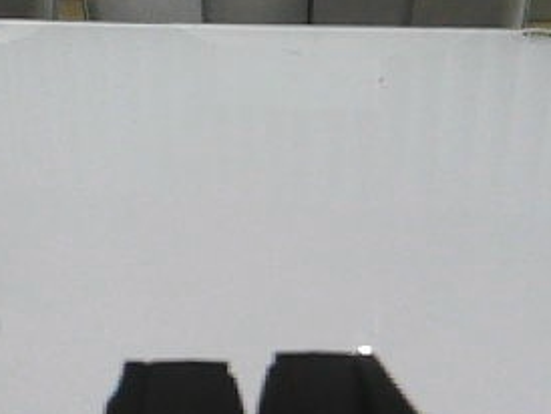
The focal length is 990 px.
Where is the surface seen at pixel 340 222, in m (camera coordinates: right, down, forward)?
(0.036, 0.008, 0.555)

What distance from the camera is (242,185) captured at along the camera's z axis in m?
0.594

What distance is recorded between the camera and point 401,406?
0.105 metres

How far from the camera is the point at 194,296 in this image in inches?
19.17

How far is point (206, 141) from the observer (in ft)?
2.135

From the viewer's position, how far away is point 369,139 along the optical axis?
0.656 m

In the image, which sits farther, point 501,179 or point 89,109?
point 89,109

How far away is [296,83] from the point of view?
0.750 m

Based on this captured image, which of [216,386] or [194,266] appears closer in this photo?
[216,386]

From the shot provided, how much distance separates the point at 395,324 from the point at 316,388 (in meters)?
0.364

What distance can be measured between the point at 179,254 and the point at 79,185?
0.105m

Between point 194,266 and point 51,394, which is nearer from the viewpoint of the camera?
point 51,394

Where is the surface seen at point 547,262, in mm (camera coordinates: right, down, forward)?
(140, 28, 521)

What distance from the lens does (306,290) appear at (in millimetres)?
492

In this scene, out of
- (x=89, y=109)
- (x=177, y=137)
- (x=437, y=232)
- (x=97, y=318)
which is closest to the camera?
(x=97, y=318)

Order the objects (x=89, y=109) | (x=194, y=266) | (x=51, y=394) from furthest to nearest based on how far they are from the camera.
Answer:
(x=89, y=109) > (x=194, y=266) > (x=51, y=394)

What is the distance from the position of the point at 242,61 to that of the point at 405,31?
158 millimetres

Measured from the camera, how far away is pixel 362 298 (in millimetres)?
488

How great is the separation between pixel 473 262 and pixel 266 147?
0.178m

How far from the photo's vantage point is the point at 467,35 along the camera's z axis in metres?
0.845

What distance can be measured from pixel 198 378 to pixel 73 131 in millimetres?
574

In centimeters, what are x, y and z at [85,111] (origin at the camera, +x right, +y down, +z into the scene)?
(-13.5, -6.8, 69.5)

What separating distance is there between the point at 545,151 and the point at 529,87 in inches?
4.52
